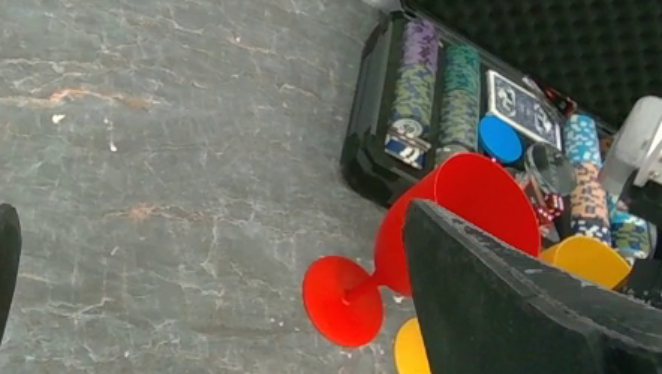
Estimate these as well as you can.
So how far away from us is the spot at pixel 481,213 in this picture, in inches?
17.9 in.
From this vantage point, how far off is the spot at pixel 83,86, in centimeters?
48.9 cm.
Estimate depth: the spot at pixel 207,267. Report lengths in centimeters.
47.9 cm.
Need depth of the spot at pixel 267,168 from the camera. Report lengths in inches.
21.8 in.
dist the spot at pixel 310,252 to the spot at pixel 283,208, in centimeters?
4.2 cm.
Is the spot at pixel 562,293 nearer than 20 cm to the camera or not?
Yes.
